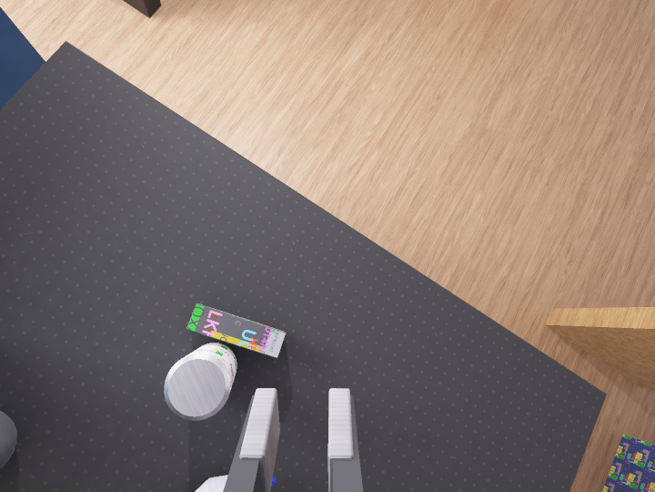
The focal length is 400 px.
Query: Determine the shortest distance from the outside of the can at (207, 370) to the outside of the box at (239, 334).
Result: about 0.6cm
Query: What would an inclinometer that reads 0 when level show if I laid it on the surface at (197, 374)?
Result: about 0 deg
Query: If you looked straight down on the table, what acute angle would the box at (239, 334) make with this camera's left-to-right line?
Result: about 18 deg
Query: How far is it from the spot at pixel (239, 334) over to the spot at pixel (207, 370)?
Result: about 9.9cm
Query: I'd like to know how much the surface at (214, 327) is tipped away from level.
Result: about 0 deg
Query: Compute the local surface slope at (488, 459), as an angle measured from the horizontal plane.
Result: about 0 deg
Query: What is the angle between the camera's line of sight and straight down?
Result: about 14 deg
